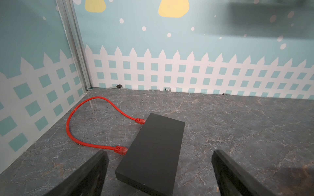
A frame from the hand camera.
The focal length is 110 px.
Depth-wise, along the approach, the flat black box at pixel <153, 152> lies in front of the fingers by 8.2 centimeters.
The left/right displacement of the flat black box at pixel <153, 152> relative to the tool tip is 1.0 centimeters left.
